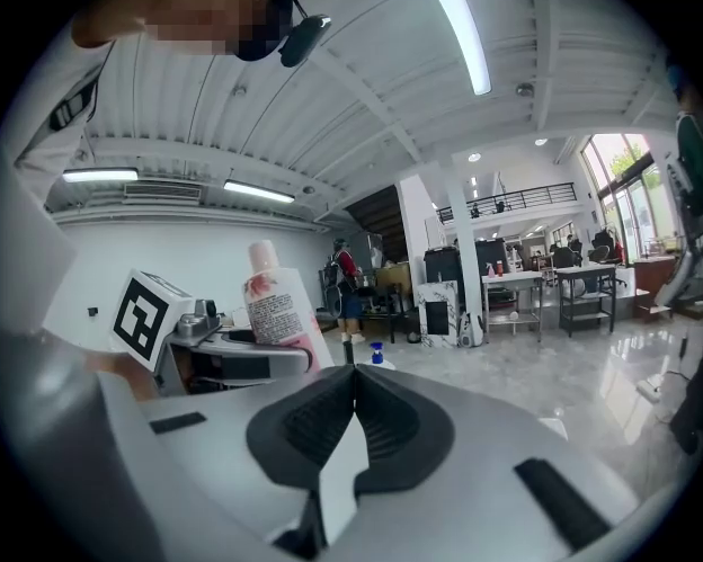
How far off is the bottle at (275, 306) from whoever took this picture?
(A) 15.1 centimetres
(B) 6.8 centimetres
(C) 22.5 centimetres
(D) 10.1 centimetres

A

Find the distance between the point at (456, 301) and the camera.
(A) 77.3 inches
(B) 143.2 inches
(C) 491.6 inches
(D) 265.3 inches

A

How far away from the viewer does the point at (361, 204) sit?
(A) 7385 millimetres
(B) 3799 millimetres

B

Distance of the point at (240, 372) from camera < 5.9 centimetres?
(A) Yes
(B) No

B

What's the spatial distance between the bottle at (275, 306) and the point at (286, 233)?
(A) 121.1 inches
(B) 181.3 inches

B

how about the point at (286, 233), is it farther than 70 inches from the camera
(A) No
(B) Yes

B

